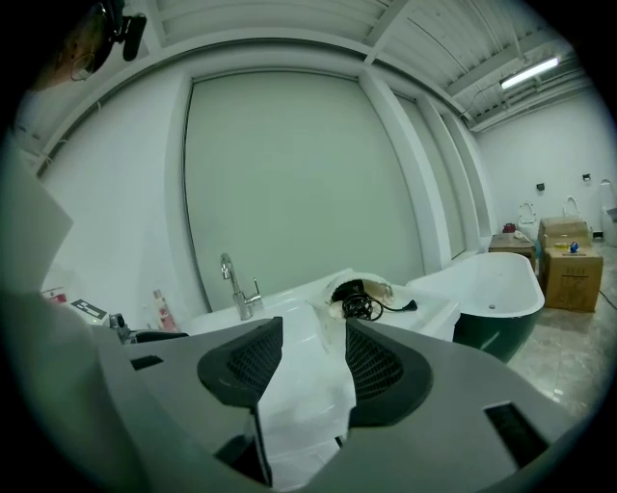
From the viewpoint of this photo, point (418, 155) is 0.90 meters away.
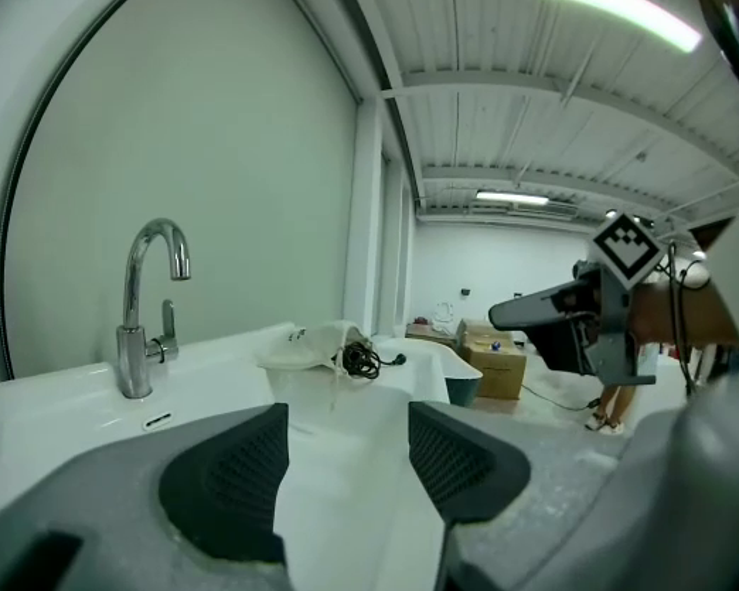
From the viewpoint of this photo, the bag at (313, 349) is 0.45 meters away.
